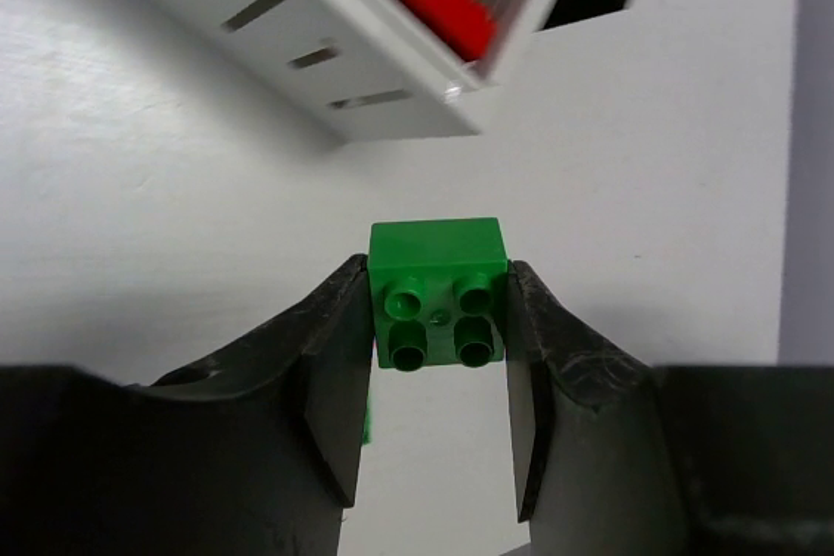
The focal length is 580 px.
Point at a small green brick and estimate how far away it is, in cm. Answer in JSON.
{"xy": [435, 271], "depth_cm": 13.2}
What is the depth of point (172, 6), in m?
0.277
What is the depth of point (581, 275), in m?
0.484
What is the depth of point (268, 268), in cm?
32.5
